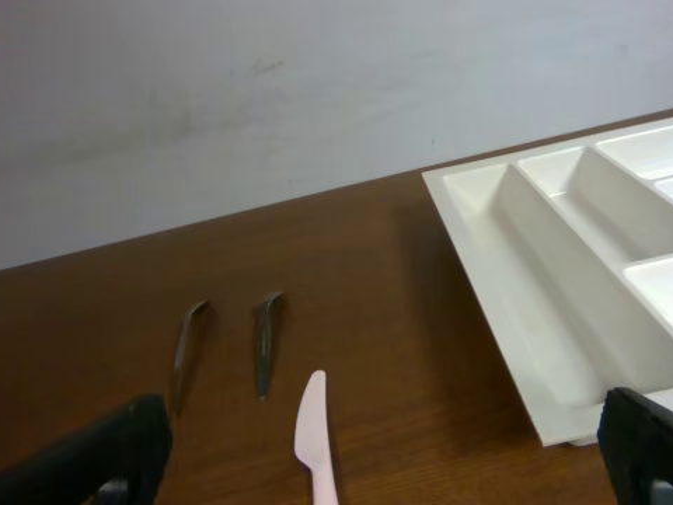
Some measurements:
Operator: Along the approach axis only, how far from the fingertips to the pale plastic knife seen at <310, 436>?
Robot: 13.9 cm or so.
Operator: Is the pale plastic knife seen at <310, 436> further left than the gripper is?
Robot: yep
